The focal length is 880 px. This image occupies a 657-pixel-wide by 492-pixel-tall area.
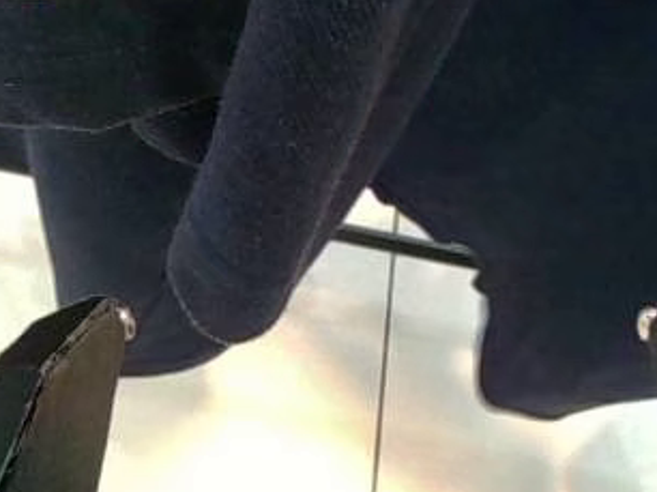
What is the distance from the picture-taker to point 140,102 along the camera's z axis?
218mm

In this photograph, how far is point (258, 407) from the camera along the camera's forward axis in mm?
806

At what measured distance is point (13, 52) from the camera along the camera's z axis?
196 mm

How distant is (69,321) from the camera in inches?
4.00

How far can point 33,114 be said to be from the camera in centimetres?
21.3

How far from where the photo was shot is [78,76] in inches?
8.06

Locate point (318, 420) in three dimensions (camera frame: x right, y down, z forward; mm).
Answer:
(-9, 159, 811)

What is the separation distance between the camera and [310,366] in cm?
82.7

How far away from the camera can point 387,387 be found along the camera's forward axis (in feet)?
2.75

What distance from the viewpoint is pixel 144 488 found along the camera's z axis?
0.76 metres
